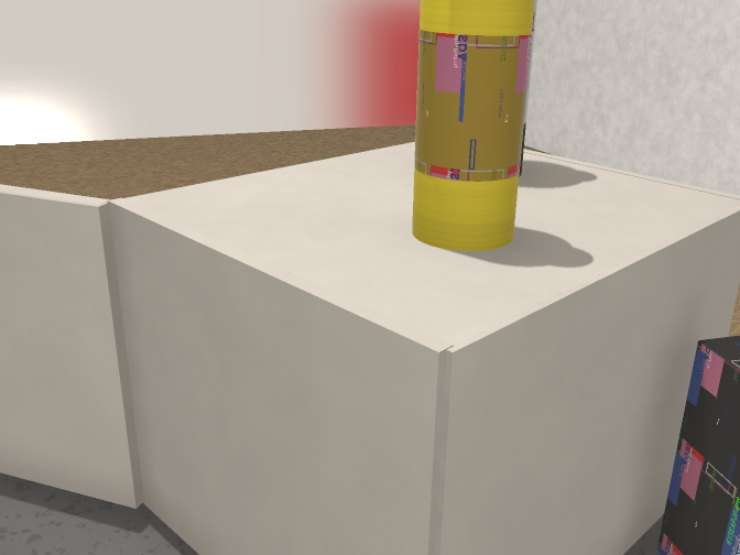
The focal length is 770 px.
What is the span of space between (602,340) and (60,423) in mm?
397

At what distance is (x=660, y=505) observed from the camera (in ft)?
1.854

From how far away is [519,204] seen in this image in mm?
510

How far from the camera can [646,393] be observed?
480 mm

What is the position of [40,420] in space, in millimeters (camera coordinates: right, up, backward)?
(-243, -105, -582)

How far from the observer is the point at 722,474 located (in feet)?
1.519

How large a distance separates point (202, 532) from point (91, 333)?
154mm

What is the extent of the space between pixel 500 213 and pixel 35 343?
345mm

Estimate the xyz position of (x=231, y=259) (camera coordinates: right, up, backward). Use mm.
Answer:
(-73, 10, -409)

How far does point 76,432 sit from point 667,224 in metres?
0.439

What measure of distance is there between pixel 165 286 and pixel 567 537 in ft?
0.938

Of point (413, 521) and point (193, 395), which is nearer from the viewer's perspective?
point (413, 521)

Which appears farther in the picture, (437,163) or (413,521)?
(437,163)

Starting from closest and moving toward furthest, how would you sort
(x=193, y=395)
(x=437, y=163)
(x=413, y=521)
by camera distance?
(x=413, y=521), (x=437, y=163), (x=193, y=395)

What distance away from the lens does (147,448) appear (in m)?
0.557

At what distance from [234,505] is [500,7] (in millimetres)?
331

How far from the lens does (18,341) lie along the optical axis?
1.837 ft

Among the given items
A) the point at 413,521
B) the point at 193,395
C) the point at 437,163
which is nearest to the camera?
the point at 413,521

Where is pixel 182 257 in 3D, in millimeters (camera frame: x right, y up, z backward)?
(-108, 12, -447)

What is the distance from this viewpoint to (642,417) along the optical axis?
487 mm

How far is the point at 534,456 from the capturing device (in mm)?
392

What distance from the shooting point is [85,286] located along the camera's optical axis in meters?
0.519
